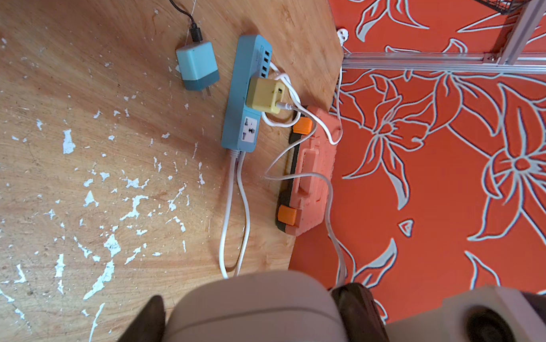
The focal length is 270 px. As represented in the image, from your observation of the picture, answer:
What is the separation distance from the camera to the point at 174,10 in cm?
27.8

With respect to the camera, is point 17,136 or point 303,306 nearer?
point 303,306

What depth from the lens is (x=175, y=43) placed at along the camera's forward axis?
0.288 metres

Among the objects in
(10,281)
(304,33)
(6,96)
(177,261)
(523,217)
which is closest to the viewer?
(6,96)

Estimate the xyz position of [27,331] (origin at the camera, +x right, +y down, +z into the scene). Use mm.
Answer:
(-209, 128, 217)

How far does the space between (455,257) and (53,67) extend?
82.9 centimetres

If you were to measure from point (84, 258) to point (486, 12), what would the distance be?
2.828 feet

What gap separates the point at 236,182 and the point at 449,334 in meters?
0.339

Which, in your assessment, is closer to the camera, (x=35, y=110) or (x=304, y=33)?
(x=35, y=110)

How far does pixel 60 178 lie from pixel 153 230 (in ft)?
0.401

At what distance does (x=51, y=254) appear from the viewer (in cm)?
22.0

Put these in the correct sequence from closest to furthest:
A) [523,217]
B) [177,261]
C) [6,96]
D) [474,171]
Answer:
[6,96] < [177,261] < [523,217] < [474,171]

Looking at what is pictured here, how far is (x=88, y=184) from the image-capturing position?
0.235m

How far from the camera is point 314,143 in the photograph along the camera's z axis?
0.595 m

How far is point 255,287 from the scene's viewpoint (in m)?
0.079

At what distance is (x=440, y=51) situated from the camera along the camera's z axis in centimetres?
78.7

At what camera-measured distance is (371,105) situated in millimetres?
862

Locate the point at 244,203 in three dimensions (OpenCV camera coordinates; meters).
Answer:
(-0.053, 0.052, 0.476)

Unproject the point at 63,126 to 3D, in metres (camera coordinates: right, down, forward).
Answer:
(-0.175, -0.035, 0.207)

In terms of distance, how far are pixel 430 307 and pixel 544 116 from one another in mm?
505

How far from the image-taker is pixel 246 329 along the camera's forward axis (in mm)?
70

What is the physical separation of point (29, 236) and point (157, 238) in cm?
13.4

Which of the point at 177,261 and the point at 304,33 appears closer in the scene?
the point at 177,261
